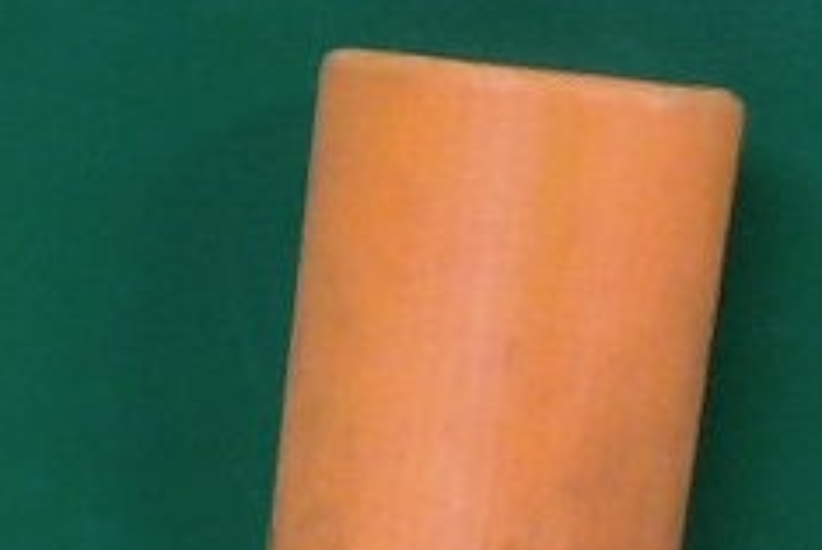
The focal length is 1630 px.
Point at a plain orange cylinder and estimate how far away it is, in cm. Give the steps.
Location: (508, 264)
Opposite edges: (280, 437), (687, 482)
Apparent size = √((687 − 280)² + (482 − 437)²) = 409 px
Actual size ≈ 4.5 cm
Depth = focal length × actual size / apparent size = 1630 × 4.5 / 409 = 17.9 cm
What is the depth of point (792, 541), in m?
0.198
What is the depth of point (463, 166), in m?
0.163
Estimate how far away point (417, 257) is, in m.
0.166
